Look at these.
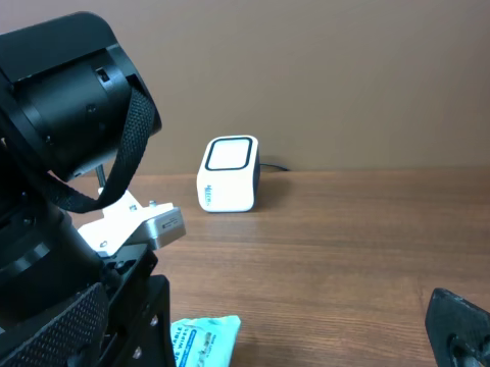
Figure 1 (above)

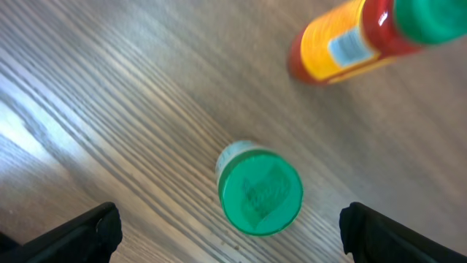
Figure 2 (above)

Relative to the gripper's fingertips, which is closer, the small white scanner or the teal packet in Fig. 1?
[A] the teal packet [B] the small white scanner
[A] the teal packet
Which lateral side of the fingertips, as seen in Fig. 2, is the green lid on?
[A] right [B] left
[A] right
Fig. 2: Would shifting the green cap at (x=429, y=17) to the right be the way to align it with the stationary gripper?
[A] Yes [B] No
[B] No
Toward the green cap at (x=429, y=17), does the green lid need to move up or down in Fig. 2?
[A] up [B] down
[A] up
